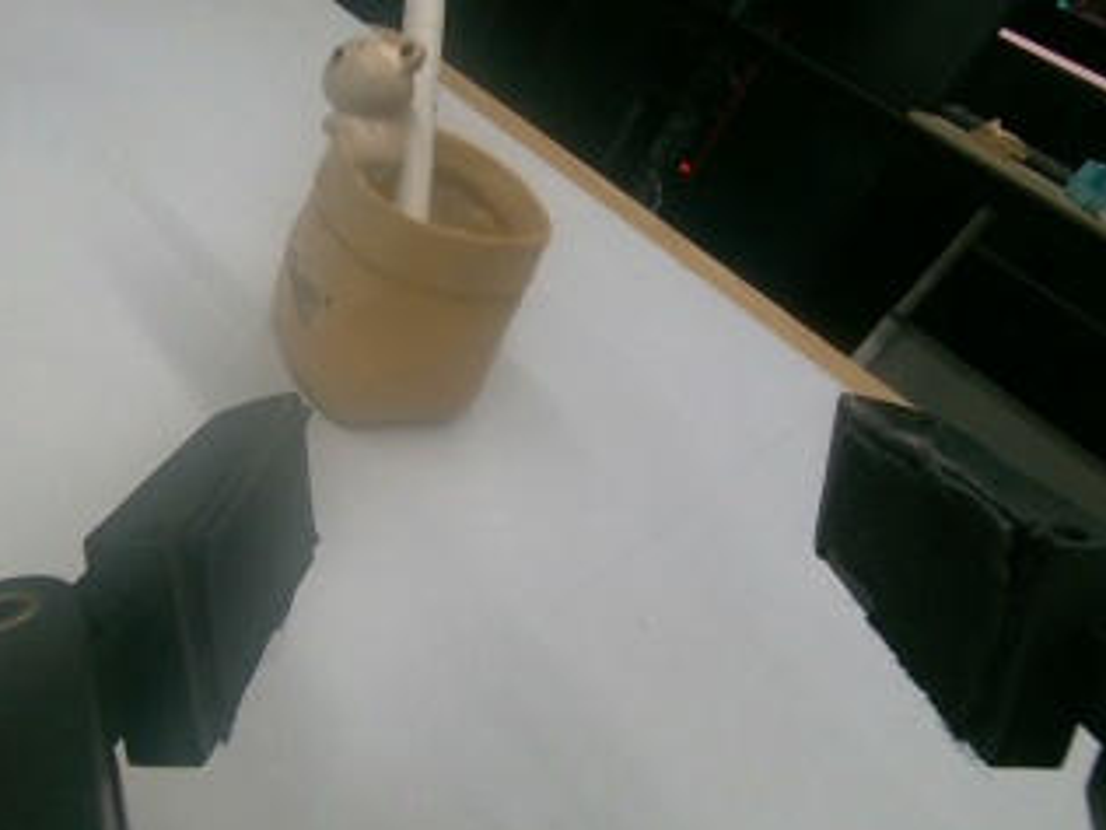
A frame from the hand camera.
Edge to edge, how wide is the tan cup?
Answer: Best guess: 7.4 cm.
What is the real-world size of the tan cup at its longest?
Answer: Estimated 10.4 cm.
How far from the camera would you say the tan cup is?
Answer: The tan cup sits about 21.4 cm away.
